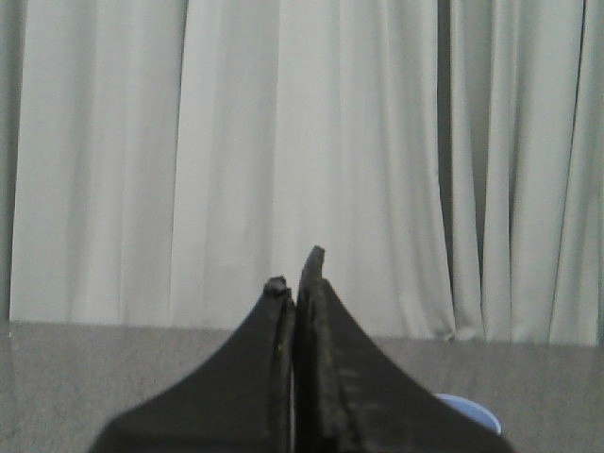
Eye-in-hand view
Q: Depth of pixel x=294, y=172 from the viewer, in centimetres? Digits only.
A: 84.6
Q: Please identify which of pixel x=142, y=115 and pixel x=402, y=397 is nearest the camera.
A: pixel x=402, y=397
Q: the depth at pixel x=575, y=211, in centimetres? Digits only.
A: 83.6
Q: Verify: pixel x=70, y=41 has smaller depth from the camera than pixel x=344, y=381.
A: no
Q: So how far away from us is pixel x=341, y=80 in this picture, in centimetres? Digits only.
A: 80.6
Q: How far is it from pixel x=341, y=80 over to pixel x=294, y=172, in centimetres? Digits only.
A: 18.0
